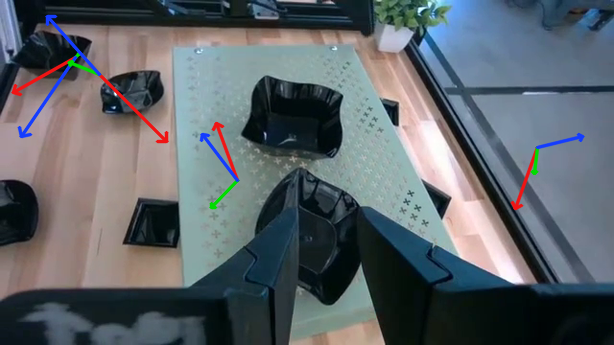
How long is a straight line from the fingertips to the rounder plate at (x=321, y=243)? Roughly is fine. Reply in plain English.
The gap is 13 cm.

